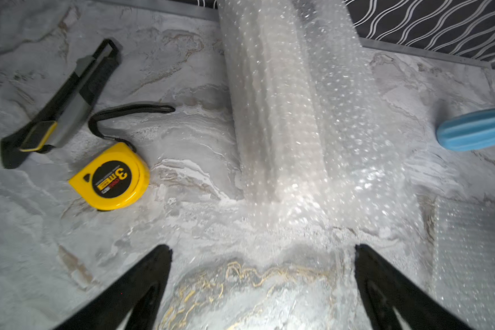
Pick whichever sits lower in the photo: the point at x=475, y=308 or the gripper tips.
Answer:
the point at x=475, y=308
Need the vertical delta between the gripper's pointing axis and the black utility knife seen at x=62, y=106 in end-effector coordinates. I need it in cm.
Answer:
up 3.8 centimetres
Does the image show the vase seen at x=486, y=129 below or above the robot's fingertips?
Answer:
above
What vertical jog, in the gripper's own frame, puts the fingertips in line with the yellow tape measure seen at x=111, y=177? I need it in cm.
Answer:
down 2.0 centimetres
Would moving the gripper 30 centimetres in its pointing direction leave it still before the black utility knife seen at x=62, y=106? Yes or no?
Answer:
no
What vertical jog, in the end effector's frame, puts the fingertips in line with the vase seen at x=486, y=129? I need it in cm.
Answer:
down 2.2 centimetres
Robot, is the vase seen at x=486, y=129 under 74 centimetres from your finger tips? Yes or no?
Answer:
yes
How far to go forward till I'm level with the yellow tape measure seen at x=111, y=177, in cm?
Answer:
9.6 centimetres
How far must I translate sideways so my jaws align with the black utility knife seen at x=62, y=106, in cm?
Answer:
left 20.8 centimetres
